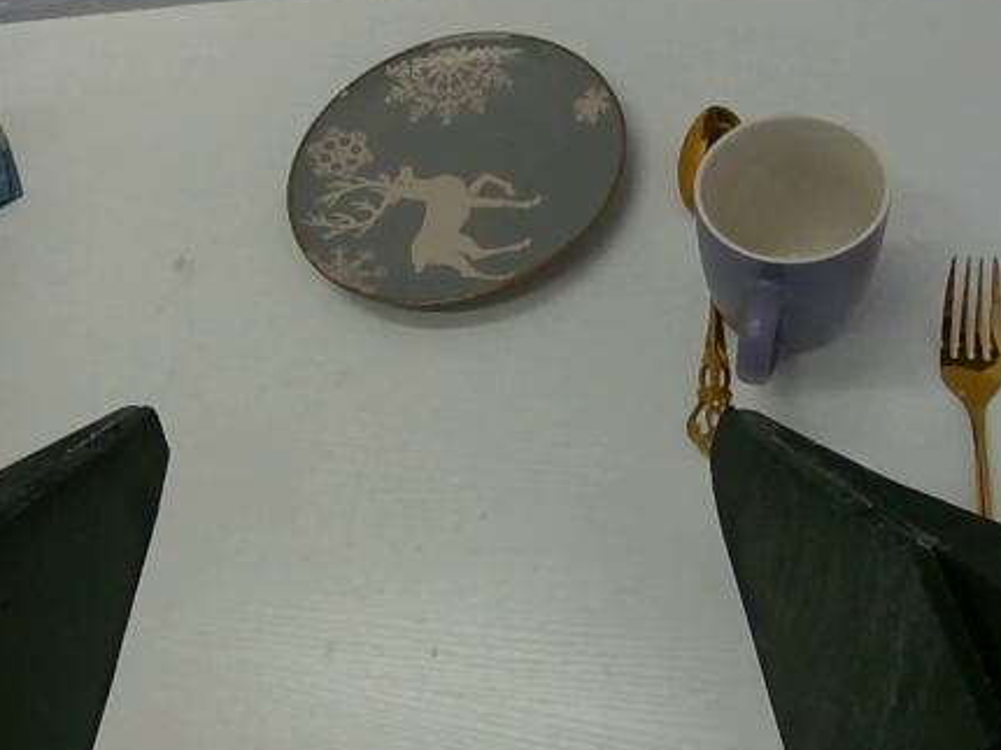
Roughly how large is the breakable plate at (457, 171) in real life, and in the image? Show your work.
Physical size ≈ 20.9 cm
Opposite edges: (297, 233), (619, 104)
Apparent size = √((619 − 297)² + (233 − 104)²) = 347 px
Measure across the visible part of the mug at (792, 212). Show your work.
Physical size ≈ 11.0 cm
Opposite edges: (774, 120), (819, 346)
Apparent size = √((819 − 774)² + (346 − 120)²) = 230 px
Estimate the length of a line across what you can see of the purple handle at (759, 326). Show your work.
Physical size ≈ 4.4 cm
Opposite edges: (755, 383), (764, 279)
Apparent size = √((764 − 755)² + (383 − 279)²) = 104 px
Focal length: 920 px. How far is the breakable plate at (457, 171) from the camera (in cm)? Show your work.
Distance from the camera = focal length × physical size / apparent size = 920 × 20.9 / 347 = 55.4 cm
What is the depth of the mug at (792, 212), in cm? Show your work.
Distance from the camera = focal length × physical size / apparent size = 920 × 11.0 / 230 = 44.0 cm
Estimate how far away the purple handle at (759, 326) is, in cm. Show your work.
Distance from the camera = focal length × physical size / apparent size = 920 × 4.4 / 104 = 38.9 cm
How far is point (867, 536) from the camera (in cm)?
9.2
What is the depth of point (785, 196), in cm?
42.1
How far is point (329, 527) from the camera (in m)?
0.47
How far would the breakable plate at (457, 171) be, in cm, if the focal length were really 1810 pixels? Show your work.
Distance from the camera = focal length × physical size / apparent size = 1810 × 20.9 / 347 = 109.0 cm
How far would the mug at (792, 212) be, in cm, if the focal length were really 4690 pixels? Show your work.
Distance from the camera = focal length × physical size / apparent size = 4690 × 11.0 / 230 = 224.3 cm
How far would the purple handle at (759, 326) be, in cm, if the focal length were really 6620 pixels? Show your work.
Distance from the camera = focal length × physical size / apparent size = 6620 × 4.4 / 104 = 280.1 cm
